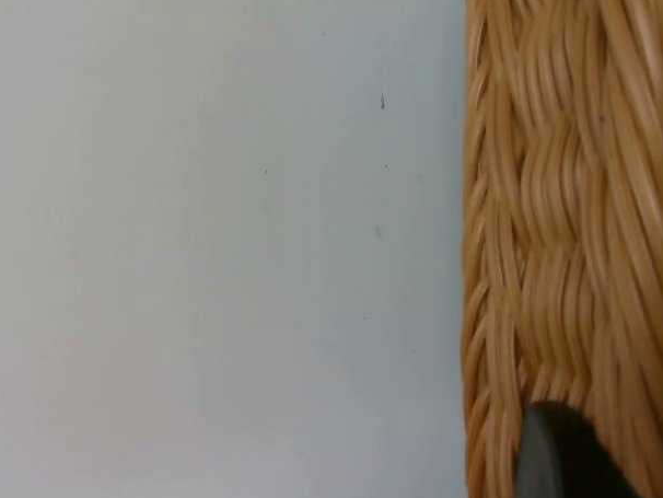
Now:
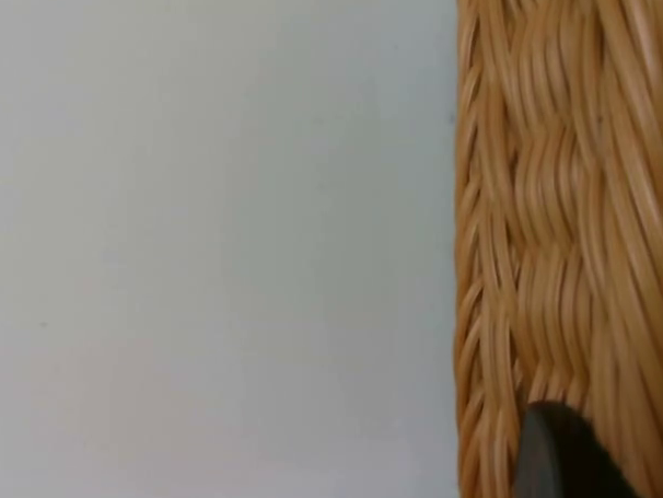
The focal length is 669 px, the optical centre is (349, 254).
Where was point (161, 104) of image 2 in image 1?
[82, 97]
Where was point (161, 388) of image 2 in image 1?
[95, 385]
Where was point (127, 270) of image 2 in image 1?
[54, 269]
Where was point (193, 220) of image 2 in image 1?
[121, 215]
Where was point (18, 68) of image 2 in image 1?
out of view
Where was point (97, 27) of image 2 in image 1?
[12, 21]
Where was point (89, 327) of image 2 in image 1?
[16, 329]
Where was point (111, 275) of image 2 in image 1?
[37, 274]
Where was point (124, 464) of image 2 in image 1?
[60, 463]
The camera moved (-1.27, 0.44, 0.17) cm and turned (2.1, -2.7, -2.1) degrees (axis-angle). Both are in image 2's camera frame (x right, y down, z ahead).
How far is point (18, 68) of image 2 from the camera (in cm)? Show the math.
Same point in image 1: out of view, so can't triangulate
Estimated depth ≈ 21.8 cm
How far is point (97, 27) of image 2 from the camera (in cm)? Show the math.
Same point in image 1: (12, 21)
Lens distortion: small
With the camera's turn undone = (12, 21) rotated by (-2.1, 2.7, 2.1) degrees = (62, 42)
Disparity in x = 62 - 97 = -35 px
Pixels from centre = 62 - 349 = -287 px
Depth = (focal length × move right - pixels from centre × move ahead) / disparity = (669 × (-1.27) - (-287) × 0.17) / (-35) = (-849.63 - (-48.79)) / (-35) = -800.84 / (-35) = 22.9 cm
